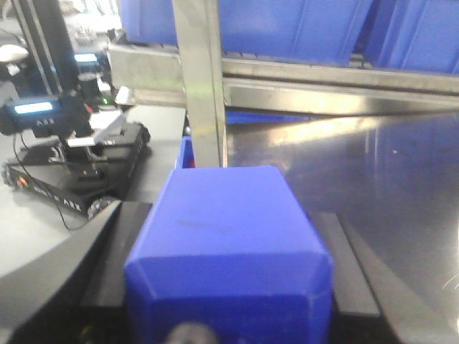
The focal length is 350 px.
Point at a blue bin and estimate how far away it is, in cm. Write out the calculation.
Location: (228, 256)
Edges: (130, 255), (329, 255)
Apparent span = 329 − 130 = 199 px
Actual span ≈ 4.0 cm
Distance from the camera = focal length × actual span / apparent span = 350 × 4.0 / 199 = 7.0 cm
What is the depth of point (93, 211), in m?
1.362
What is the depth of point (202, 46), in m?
0.545
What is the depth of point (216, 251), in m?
0.072
